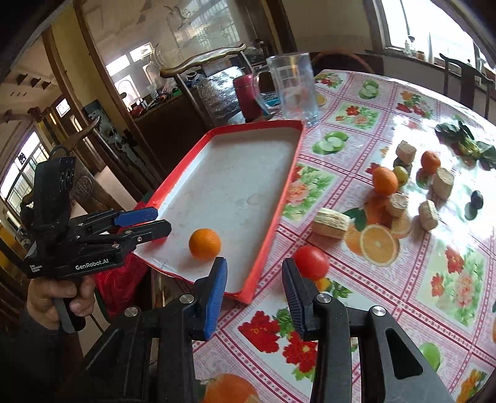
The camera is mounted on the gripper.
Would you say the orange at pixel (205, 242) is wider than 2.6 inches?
no
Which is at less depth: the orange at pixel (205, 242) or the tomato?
tomato
